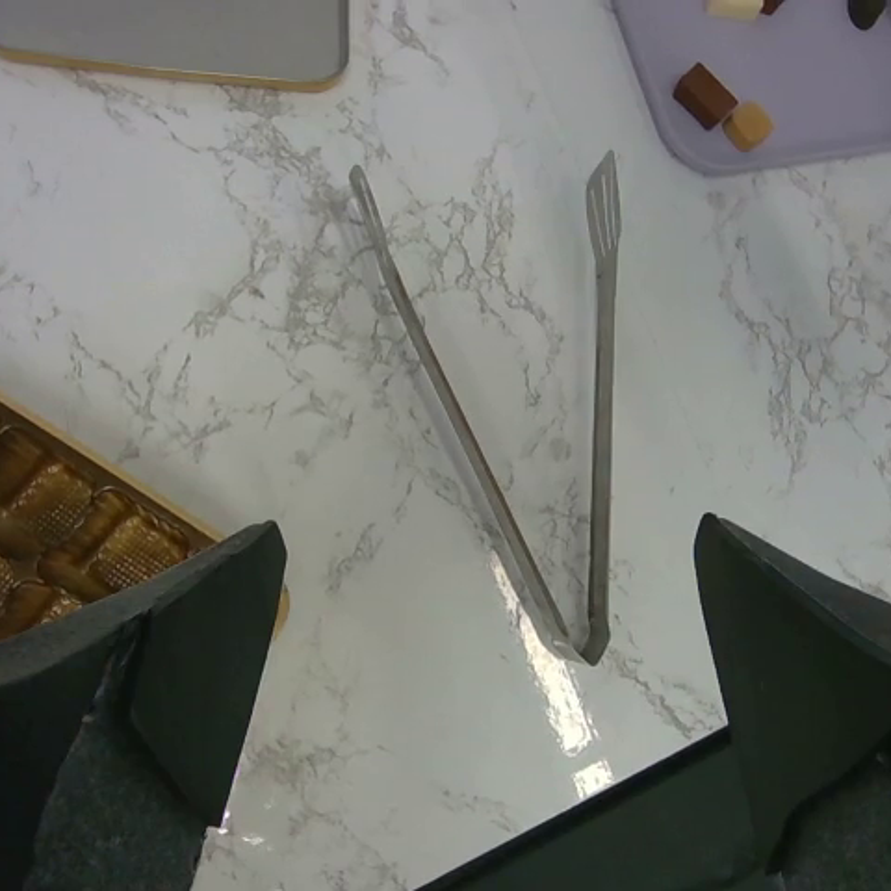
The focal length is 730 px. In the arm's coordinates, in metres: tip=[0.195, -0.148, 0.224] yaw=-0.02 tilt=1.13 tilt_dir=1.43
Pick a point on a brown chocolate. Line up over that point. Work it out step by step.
Brown chocolate: pixel (708, 101)
Going straight down, the gripper lands at: (386, 591)
Gap right in the image ≈ 0.184 m
Gap up in the image ≈ 0.293 m
Image right, in the arm's axes = (cos(yaw), sin(yaw)) = (cos(-0.02), sin(-0.02)) = (1.000, -0.020)
Image up, in the arm's axes = (-sin(yaw), cos(yaw)) = (0.020, 1.000)
Move = gap right * image right + gap up * image up = 0.184 * (1.000, -0.020) + 0.293 * (0.020, 1.000) = (0.190, 0.289) m
Target = tip + move = (0.195, -0.148) + (0.190, 0.289) = (0.385, 0.141) m
Distance to move = sqrt(0.190^2 + 0.289^2) = 0.346 m
Lined up to begin with (within 0.02 m)? 0.346 >= 0.02, so no
